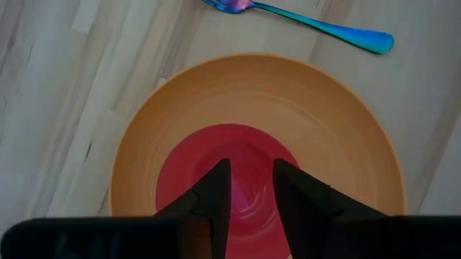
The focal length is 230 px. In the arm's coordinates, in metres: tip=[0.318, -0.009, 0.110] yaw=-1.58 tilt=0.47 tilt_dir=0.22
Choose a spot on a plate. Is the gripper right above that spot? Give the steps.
Plate: at (253, 108)
Spot straight below the gripper: (257, 164)
Gap right in the image ~ -0.002 m
Gap up in the image ~ 0.052 m
Image right, in the arm's axes = (cos(yaw), sin(yaw)) = (cos(-1.58), sin(-1.58)) = (-0.009, -1.000)
Image up, in the arm's axes = (-sin(yaw), cos(yaw)) = (1.000, -0.009)
Move = gap right * image right + gap up * image up = -0.002 * (-0.009, -1.000) + 0.052 * (1.000, -0.009) = (0.052, 0.002) m
Goal = tip + move = (0.318, -0.009) + (0.052, 0.002) = (0.370, -0.007) m
Distance to move = sqrt(0.052**2 + 0.002**2) = 0.052 m
Lined up (within 0.02 m)? 0.052 >= 0.02, so no
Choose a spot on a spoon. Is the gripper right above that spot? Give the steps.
Spoon: at (375, 42)
Spot straight below the gripper: (257, 164)
Gap right in the image ~ 0.108 m
Gap up in the image ~ 0.110 m
Image right, in the arm's axes = (cos(yaw), sin(yaw)) = (cos(-1.58), sin(-1.58)) = (-0.009, -1.000)
Image up, in the arm's axes = (-sin(yaw), cos(yaw)) = (1.000, -0.009)
Move = gap right * image right + gap up * image up = 0.108 * (-0.009, -1.000) + 0.110 * (1.000, -0.009) = (0.109, -0.109) m
Goal = tip + move = (0.318, -0.009) + (0.109, -0.109) = (0.427, -0.118) m
Distance to move = sqrt(0.109**2 + (-0.109)**2) = 0.154 m
Lined up (within 0.02 m)? 0.154 >= 0.02, so no
